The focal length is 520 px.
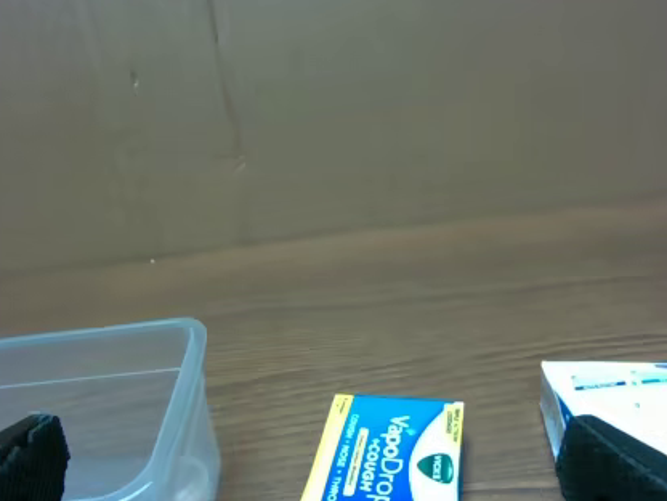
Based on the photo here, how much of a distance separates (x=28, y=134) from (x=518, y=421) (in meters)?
0.584

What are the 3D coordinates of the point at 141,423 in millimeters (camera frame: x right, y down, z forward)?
(-130, 116, 342)

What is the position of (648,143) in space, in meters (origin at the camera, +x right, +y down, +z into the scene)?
(0.356, -0.121, 0.607)

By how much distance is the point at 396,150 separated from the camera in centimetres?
60.2

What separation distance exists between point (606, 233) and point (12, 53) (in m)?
0.666

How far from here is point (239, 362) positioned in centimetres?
43.0

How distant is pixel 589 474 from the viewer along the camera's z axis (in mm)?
86

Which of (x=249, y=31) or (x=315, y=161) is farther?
(x=315, y=161)

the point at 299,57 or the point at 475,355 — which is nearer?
the point at 475,355

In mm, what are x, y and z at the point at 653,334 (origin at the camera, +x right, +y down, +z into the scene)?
(240, 63, 402)

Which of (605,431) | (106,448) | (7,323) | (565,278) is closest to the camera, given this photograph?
(605,431)

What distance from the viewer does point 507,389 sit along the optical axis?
1.205 ft

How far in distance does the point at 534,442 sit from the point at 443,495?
0.312 ft

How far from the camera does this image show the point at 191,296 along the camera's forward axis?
540 millimetres

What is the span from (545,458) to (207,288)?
14.42 inches

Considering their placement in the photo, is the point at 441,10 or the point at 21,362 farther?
the point at 441,10

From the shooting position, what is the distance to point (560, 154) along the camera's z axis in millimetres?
611

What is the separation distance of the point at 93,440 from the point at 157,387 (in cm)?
6.1

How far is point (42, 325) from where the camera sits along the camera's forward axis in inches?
20.61

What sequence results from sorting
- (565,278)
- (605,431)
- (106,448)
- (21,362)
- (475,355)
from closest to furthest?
(605,431), (21,362), (106,448), (475,355), (565,278)

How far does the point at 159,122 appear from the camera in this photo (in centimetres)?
58.2

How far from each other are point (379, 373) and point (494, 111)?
1.125 feet

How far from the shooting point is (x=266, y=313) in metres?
0.494
